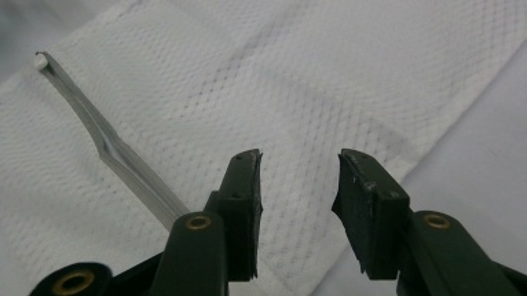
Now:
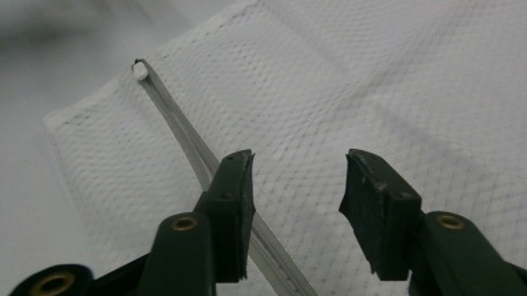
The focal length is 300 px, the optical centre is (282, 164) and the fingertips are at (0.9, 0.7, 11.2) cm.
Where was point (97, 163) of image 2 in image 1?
[1, 148]
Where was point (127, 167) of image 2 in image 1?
[31, 148]
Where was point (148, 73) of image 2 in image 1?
[48, 62]
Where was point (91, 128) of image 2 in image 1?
out of view
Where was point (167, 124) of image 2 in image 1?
[69, 106]
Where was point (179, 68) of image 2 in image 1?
[80, 55]
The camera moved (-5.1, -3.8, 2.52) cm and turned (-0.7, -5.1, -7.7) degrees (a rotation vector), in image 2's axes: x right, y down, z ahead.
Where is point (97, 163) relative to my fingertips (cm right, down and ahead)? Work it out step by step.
In image 1: (1, 148)
Lens distortion: small
Corrected for the turn = (1, 148) rotated by (0.7, 5.1, 7.7) degrees = (51, 113)
Parallax in y = 113 - 163 = -50 px
Pixels from centre = 113 - 164 = -51 px
Depth = (focal length · move down - pixels from centre · move ahead) / parallax = (300 · (-3.8) - (-51) · 2.52) / (-50) = (-1140 - (-128.52)) / (-50) = -1011.48 / (-50) = 20.2 cm
Right of the camera = (x - centre x) · depth / focal length = (97 - 282) · 20.2 / 300 = -12.5 cm
Down from the camera = (y - centre y) · depth / focal length = (163 - 164) · 20.2 / 300 = -0.1 cm
Offset = (right, down, depth) - fingertips = (-12.5, -0.1, 20.2) - (0.9, 0.7, 11.2) = (-13.4, -0.8, 9.0) cm
Would closing now pinch that exact spot? no
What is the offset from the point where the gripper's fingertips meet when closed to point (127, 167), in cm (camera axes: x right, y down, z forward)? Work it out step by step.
In image 1: (31, 148)
Lens distortion: small
Corrected for the turn = (31, 148) rotated by (0.7, 5.1, 7.7) degrees = (77, 116)
Parallax in y = 116 - 167 = -51 px
Pixels from centre = 116 - 164 = -48 px
Depth = (focal length · move down - pixels from centre · move ahead) / parallax = (300 · (-3.8) - (-48) · 2.52) / (-51) = (-1140 - (-120.96)) / (-51) = -1019.04 / (-51) = 20.0 cm
Right of the camera = (x - centre x) · depth / focal length = (127 - 282) · 20.0 / 300 = -10.3 cm
Down from the camera = (y - centre y) · depth / focal length = (167 - 164) · 20.0 / 300 = 0.2 cm
Offset = (right, down, depth) - fingertips = (-10.3, 0.2, 20.0) - (0.9, 0.7, 11.2) = (-11.2, -0.5, 8.8) cm
Would closing now pinch that exact spot? no
